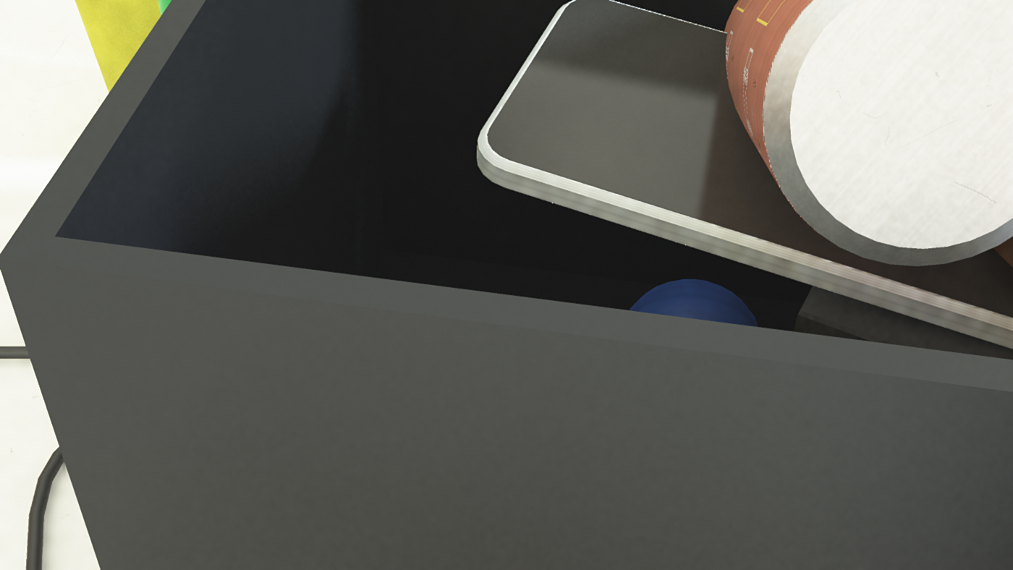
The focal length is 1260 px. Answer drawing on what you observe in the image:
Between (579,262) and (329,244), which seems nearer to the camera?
(329,244)

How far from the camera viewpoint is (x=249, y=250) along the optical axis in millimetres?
279

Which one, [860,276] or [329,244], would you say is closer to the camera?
[860,276]

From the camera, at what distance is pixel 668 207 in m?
0.28

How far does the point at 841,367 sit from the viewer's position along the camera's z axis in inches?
6.64

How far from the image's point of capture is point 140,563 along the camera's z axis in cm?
22.8

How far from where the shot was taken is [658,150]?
11.32 inches

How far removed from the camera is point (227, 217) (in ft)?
0.85

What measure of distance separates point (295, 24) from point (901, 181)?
0.15 metres

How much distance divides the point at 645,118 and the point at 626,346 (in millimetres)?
133

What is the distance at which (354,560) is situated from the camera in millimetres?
217

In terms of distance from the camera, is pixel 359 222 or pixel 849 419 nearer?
pixel 849 419

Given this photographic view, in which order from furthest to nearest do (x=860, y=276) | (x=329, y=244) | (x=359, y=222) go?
(x=359, y=222), (x=329, y=244), (x=860, y=276)

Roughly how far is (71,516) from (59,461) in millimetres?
19

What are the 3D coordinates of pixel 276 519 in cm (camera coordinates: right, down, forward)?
(-3.9, 3.9, 21.2)

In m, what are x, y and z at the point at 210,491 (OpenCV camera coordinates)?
(-0.049, 0.034, 0.210)

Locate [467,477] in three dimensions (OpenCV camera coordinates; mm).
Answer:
(-6, 30, 197)

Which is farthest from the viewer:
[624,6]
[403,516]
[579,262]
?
[579,262]

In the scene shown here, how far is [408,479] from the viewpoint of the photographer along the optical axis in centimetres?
19.9

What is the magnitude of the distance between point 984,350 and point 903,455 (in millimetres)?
99

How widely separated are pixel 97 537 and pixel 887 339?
0.16 meters

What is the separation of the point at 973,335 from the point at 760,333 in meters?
0.11

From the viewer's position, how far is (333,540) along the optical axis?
0.702 feet
